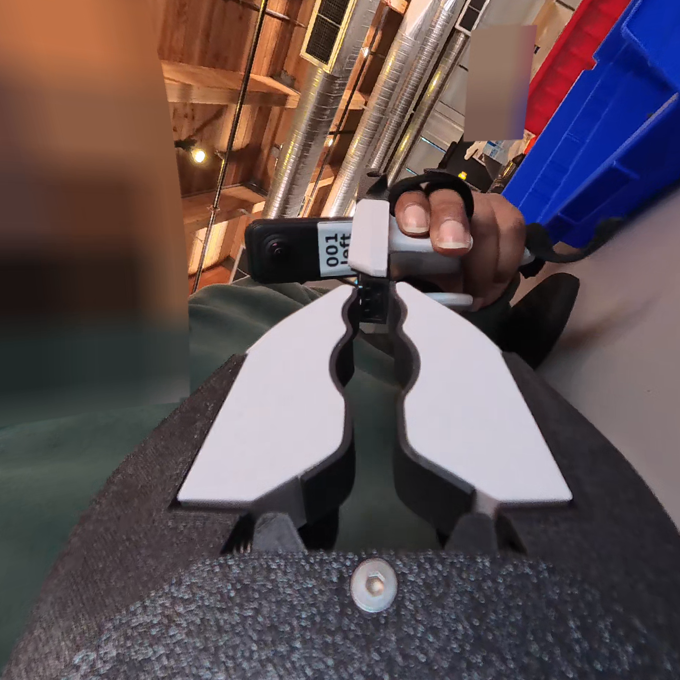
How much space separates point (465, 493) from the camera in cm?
6.5

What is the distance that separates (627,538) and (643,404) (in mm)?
144

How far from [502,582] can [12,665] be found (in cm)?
6.0

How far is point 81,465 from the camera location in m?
0.23

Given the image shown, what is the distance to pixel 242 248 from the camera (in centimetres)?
461.6

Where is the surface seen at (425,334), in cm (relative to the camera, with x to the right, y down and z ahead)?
(2.3, -0.2, 10.0)

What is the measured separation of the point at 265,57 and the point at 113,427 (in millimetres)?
4580

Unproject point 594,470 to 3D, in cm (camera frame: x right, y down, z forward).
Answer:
(4.5, 2.3, 6.5)

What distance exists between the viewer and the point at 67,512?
0.21 metres

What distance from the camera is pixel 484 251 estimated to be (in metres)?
0.22

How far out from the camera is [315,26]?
10.137 ft

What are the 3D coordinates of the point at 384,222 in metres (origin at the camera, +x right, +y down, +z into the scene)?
(0.020, -0.051, 0.160)

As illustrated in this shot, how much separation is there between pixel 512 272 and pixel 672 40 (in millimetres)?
174

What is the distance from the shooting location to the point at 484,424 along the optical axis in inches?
2.96

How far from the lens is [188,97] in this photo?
9.404 ft

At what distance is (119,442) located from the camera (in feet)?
0.82
